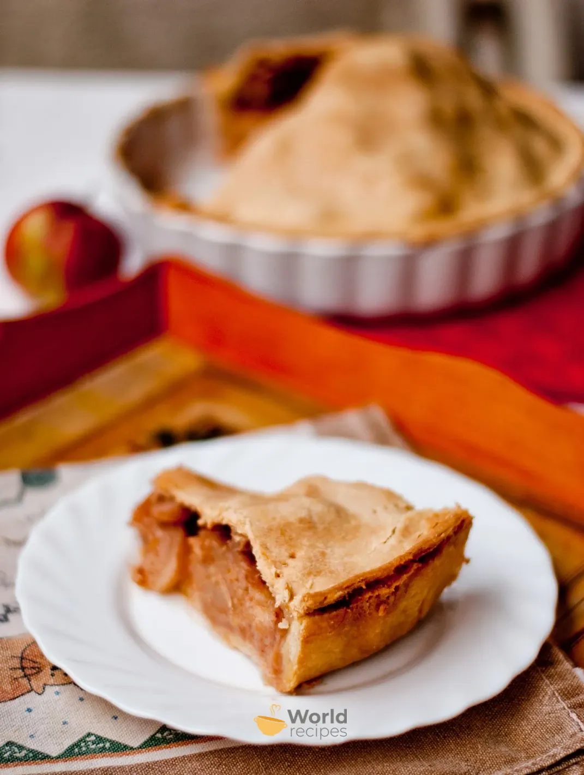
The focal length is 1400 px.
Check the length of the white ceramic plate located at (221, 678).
around 0.193 m
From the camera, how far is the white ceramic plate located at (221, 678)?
around 0.495 m
